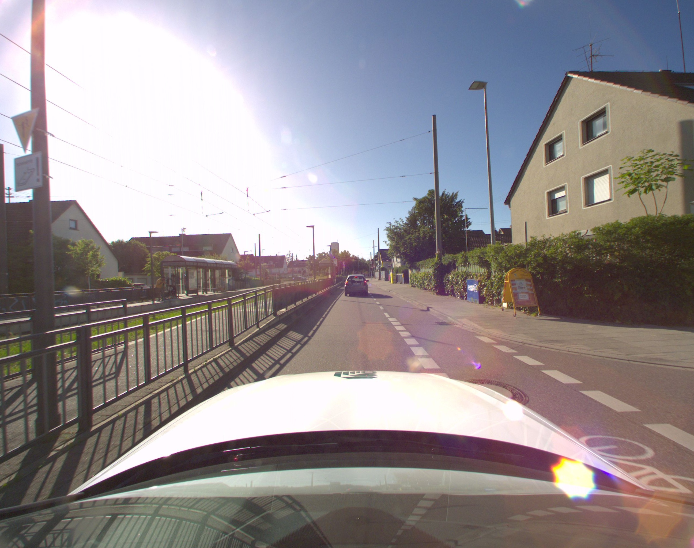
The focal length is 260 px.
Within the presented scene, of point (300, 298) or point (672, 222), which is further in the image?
point (300, 298)

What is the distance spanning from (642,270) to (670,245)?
28.3 inches

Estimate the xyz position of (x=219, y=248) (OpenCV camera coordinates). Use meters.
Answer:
(-28.44, -4.98, 55.80)

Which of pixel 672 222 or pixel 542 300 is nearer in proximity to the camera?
pixel 672 222

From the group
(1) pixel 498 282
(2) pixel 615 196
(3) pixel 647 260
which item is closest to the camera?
(3) pixel 647 260

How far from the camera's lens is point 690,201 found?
8.37 metres

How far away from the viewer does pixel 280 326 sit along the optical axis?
23.5ft

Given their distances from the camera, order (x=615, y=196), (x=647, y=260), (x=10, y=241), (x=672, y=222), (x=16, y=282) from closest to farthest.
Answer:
(x=672, y=222) < (x=647, y=260) < (x=615, y=196) < (x=16, y=282) < (x=10, y=241)

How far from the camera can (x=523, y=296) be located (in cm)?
799

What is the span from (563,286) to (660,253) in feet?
7.28

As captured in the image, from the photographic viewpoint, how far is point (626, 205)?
10339mm

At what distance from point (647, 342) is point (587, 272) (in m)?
2.49

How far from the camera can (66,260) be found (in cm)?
2049

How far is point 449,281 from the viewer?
47.8 feet

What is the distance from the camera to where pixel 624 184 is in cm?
858

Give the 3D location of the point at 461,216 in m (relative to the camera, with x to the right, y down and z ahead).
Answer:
(9.55, -4.82, 22.64)

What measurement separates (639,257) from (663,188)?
4.82 m

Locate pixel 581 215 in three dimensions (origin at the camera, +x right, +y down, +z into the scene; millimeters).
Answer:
(10774, -2638, 12167)

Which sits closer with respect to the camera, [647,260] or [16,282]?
[647,260]

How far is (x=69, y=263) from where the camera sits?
20.6m

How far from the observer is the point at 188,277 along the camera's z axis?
2158 cm

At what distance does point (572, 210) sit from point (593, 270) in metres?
7.53

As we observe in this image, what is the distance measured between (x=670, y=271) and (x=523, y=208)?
10900mm
